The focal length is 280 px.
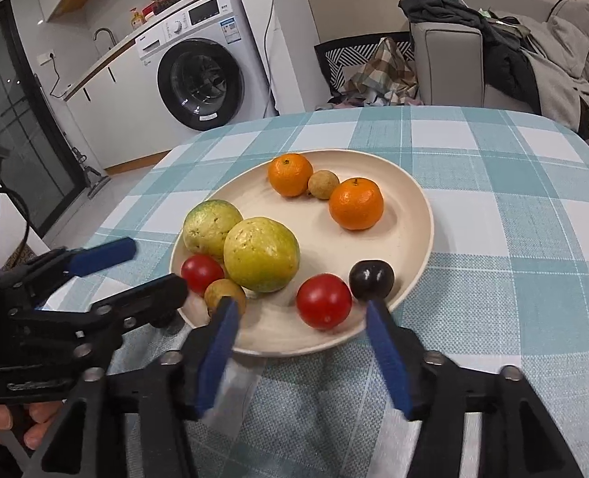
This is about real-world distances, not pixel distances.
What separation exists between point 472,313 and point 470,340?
17mm

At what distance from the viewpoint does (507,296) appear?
135 millimetres

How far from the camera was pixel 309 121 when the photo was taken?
38.7cm

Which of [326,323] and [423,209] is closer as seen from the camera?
[326,323]

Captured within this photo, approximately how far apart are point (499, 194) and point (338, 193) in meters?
0.146

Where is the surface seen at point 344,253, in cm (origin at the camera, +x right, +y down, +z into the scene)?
(3.5, 1.0, 19.5)

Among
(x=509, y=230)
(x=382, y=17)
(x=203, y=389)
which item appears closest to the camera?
(x=203, y=389)

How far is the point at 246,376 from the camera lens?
0.502ft

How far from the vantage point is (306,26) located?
3.569ft

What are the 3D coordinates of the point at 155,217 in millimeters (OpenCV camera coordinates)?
(-174, -26, 318)

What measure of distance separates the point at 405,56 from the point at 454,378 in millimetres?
1574

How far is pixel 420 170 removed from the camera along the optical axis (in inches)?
9.53

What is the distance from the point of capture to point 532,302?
0.409 feet

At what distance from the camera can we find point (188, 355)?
0.078 meters

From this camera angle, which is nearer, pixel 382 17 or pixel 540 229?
pixel 540 229

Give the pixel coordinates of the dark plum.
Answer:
[371,279]

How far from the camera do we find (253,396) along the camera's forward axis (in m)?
0.143

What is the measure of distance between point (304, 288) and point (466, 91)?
2.823 ft
